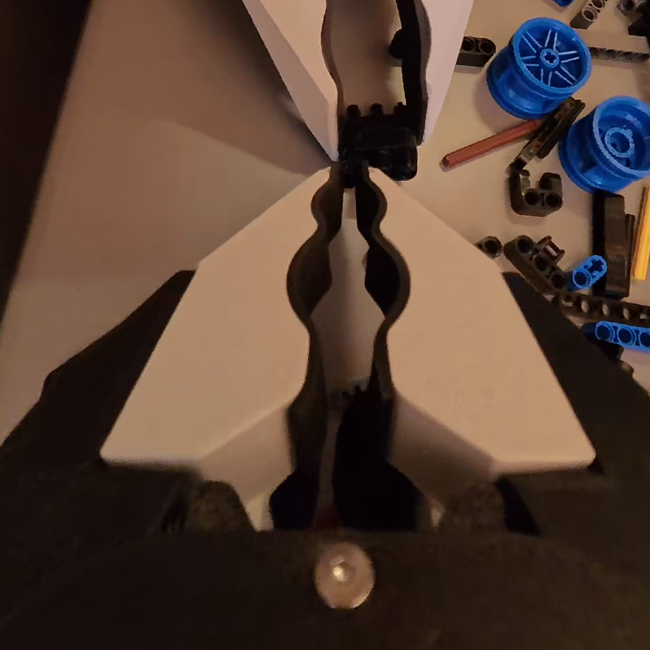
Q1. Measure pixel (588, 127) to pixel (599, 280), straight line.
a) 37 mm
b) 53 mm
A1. b

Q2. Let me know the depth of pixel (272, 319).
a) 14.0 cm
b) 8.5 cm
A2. b

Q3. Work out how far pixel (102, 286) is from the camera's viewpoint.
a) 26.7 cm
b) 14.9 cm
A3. b

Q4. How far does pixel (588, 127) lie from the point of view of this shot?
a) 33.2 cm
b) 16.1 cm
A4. b

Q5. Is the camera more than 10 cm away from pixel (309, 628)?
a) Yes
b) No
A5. b

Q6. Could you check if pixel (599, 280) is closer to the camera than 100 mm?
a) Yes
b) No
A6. b

